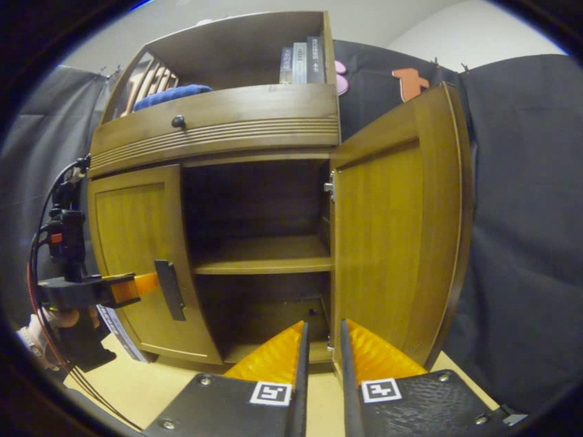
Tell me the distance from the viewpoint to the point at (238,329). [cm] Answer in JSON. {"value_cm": 51.8}
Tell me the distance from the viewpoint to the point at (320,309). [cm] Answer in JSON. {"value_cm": 63.2}
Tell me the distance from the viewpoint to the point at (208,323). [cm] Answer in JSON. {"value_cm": 37.2}
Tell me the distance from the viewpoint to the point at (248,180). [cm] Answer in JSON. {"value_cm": 59.8}
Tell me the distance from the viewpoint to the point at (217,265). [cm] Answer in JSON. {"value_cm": 37.4}
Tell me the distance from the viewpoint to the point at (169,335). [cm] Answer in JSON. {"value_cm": 35.6}
